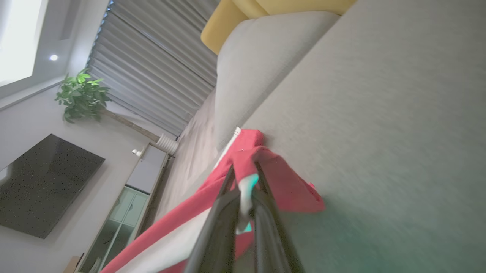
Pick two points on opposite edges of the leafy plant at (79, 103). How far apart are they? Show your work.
Real span ≈ 71.0 cm
Endpoints: (69, 122), (92, 80)
Span in the image = √((92 - 69)² + (122 - 80)²) = 48 px
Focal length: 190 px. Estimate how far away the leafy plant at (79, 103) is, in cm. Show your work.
Distance = focal length · real span / span in the image = 190 · 71.0 / 48 = 281.0 cm
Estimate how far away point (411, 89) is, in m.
0.157
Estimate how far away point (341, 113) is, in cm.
20.6
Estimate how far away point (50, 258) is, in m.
1.655
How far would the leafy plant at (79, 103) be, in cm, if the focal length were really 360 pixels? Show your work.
Distance = focal length · real span / span in the image = 360 · 71.0 / 48 = 532.5 cm
